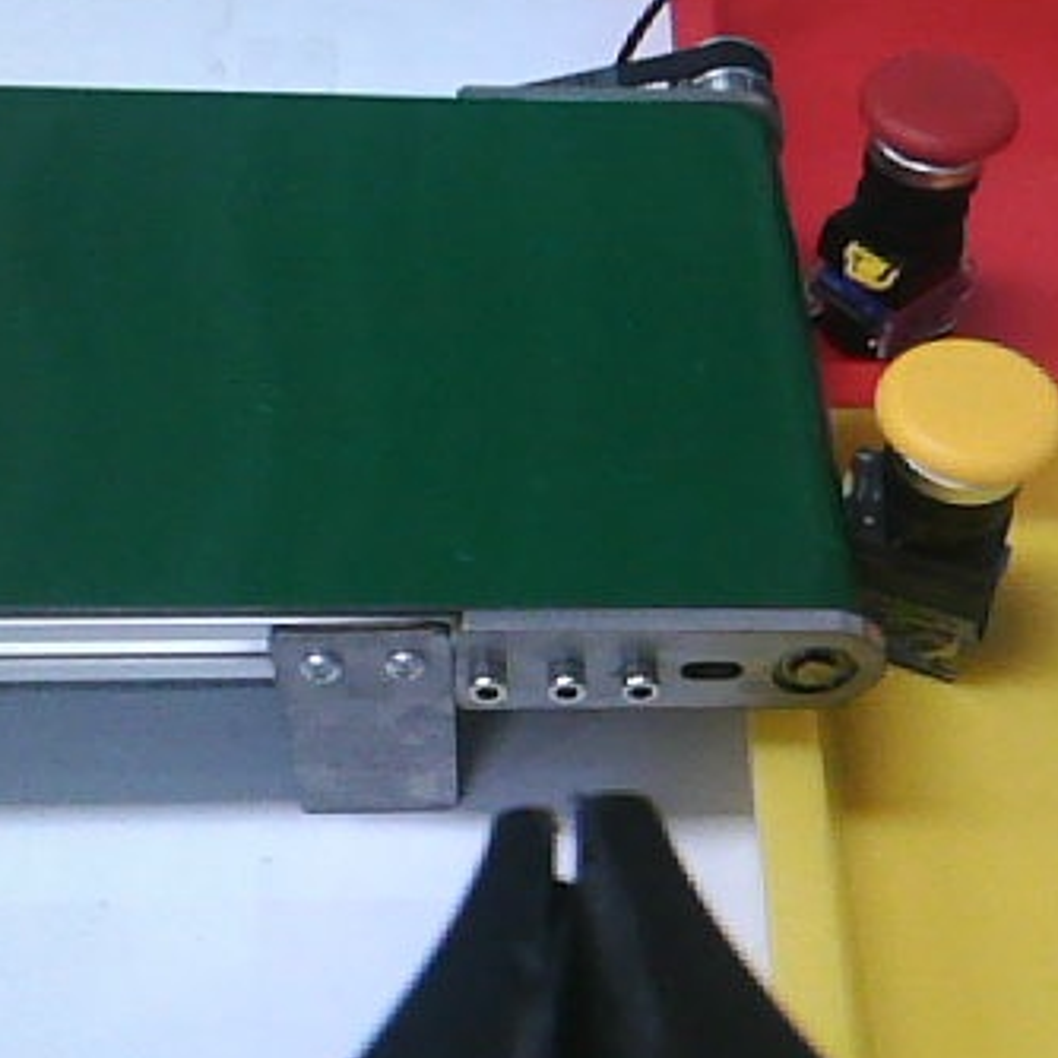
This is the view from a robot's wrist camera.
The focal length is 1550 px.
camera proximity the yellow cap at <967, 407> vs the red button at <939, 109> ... yellow cap
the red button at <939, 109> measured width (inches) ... 1.4
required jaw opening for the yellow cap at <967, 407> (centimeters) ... 3.7
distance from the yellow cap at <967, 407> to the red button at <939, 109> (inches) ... 3.7
